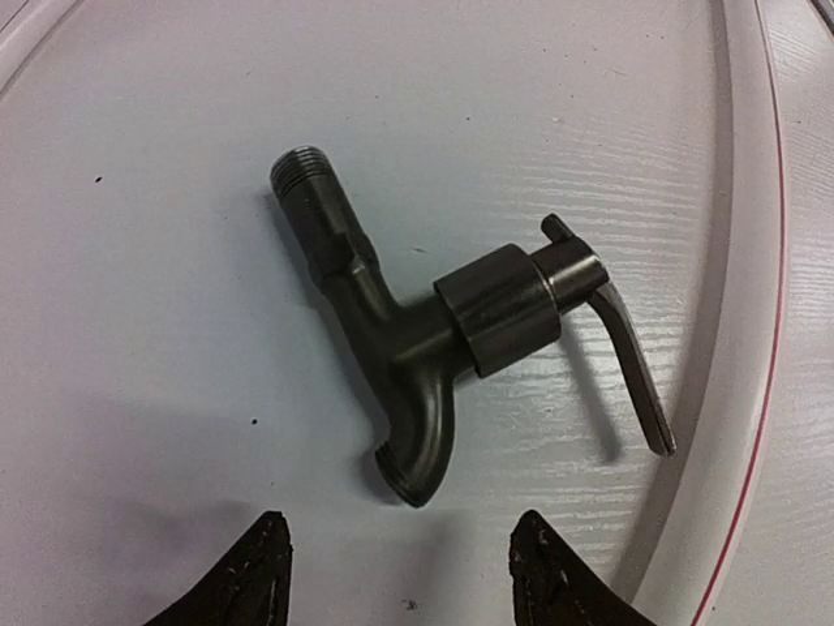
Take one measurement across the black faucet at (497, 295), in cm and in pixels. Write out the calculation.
True span ≈ 7.2 cm
Opposite edges: (352, 351), (598, 257)
Span in the image = √((598 − 352)² + (351 − 257)²) = 263 px
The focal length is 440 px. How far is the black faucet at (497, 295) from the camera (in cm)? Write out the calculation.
Distance from the camera = focal length × true span / span in the image = 440 × 7.2 / 263 = 12.0 cm
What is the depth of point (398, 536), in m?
0.119
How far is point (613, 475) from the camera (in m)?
0.123
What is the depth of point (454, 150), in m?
0.150
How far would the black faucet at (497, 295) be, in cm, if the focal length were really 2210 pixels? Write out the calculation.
Distance from the camera = focal length × true span / span in the image = 2210 × 7.2 / 263 = 60.5 cm
